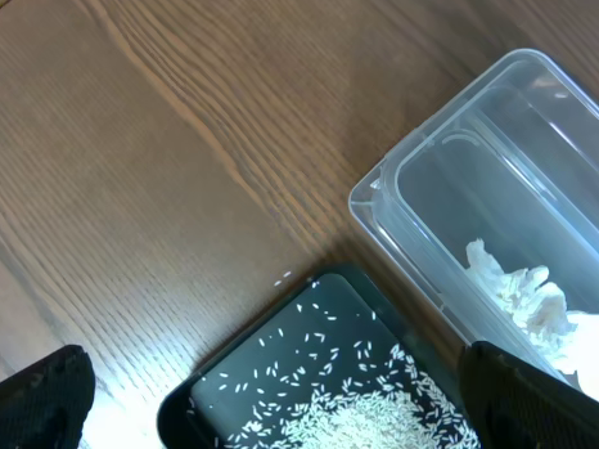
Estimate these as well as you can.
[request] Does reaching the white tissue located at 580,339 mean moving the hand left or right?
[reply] Pretty sure it's right.
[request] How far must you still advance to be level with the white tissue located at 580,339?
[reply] I'd say 15.9 cm.
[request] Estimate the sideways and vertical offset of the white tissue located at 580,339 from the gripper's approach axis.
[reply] You'd move 22.2 cm right and 13.6 cm down.
